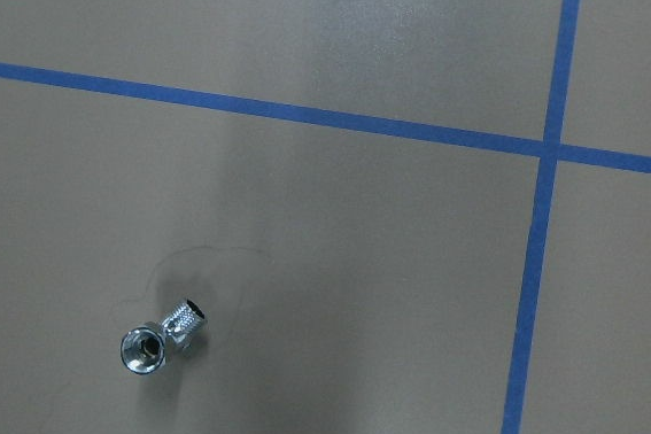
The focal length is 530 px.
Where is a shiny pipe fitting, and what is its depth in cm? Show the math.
Pixel: (144, 345)
Endpoints: (122, 362), (203, 316)
Size in pixels = √((203 - 122)² + (362 - 316)²) = 93 px
True size ≈ 4.9 cm
Distance = focal length × true size / size in pixels = 530 × 4.9 / 93 = 27.9 cm
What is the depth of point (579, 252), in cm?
31.3
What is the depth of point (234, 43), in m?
0.346
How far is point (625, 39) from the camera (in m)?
0.322
